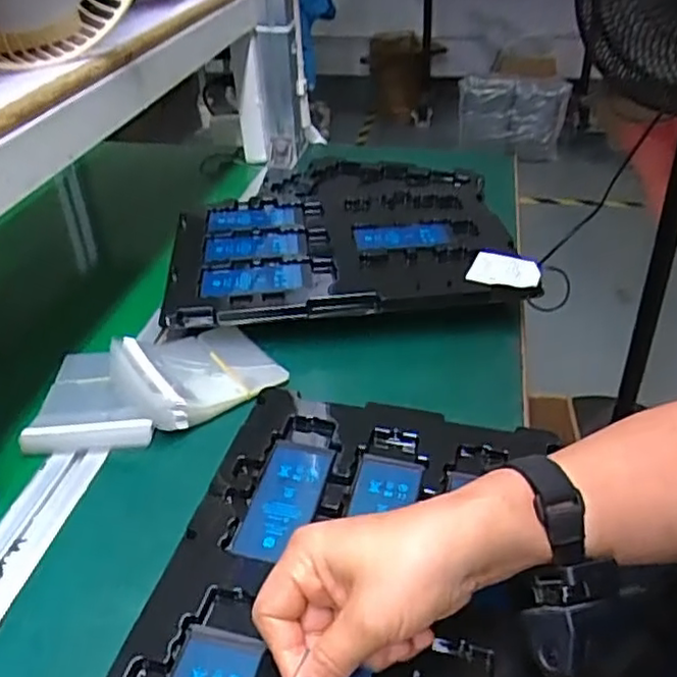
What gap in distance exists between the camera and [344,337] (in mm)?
587

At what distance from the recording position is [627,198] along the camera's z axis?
92.09 inches

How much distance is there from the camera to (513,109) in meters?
2.553

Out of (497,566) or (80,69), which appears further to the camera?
(80,69)

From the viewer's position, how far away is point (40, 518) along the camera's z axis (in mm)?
447

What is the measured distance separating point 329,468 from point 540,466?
6.12 inches

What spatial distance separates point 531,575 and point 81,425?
32.7 centimetres

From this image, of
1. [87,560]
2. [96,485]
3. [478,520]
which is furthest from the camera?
[96,485]

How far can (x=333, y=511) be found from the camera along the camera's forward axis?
43.5 cm

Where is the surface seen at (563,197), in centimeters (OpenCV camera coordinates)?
(81.6, -51.2, 243.0)

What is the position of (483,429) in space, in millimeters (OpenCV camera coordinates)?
(108, 68, 499)

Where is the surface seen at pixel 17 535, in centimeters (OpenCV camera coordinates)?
(-20.9, 12.8, 43.6)

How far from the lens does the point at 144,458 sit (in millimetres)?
481

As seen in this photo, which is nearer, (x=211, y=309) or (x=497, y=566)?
(x=497, y=566)

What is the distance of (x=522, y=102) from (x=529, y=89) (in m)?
0.053

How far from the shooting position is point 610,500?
35.1 cm

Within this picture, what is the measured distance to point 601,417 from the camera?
1.461 m

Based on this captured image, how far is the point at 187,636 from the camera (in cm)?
36.3

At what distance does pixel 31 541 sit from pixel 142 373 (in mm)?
135

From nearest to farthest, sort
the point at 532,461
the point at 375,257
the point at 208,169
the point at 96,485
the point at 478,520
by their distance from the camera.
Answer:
the point at 478,520
the point at 532,461
the point at 96,485
the point at 375,257
the point at 208,169

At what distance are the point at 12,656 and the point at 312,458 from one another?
209mm

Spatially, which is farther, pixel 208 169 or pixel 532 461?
pixel 208 169

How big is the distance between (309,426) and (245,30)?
569mm
